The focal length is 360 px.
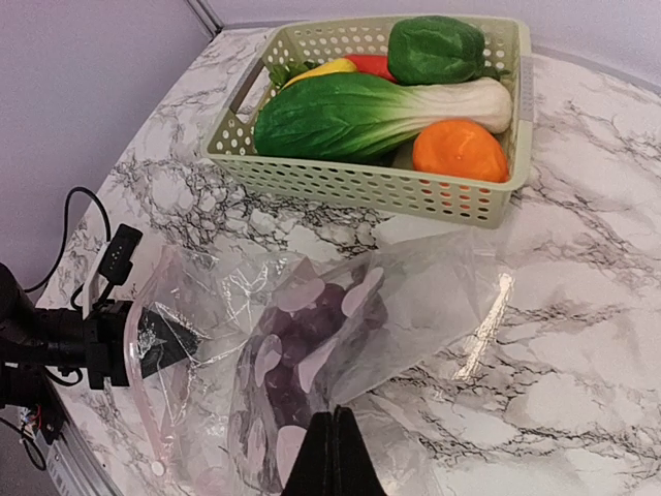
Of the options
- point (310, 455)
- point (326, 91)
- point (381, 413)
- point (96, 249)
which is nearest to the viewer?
point (310, 455)

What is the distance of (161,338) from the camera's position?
29.5 cm

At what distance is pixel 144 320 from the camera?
0.919 feet

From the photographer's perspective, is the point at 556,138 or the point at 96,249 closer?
the point at 556,138

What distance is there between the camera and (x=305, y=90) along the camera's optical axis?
0.921 feet

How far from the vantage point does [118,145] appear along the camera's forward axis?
0.633 m

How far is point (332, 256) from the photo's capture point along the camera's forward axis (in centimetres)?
33.1

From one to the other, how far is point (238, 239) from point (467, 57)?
294mm

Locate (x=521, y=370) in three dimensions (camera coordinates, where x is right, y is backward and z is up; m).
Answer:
(0.153, -0.234, -0.096)

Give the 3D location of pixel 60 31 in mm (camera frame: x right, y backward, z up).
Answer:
(-471, -436, 384)

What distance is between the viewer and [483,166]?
0.250 meters

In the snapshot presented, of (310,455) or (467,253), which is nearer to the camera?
(310,455)

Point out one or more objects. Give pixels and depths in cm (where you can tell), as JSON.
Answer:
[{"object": "film", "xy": [310, 346]}, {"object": "green pepper", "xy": [435, 47], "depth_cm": 26.8}, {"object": "bok choy", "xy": [362, 109], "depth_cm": 28.2}]

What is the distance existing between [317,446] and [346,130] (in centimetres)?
25.8

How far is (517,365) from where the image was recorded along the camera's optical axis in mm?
236

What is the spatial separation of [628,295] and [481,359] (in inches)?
5.56

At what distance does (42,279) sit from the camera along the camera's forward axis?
0.569 meters

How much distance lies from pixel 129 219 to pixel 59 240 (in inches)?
10.54
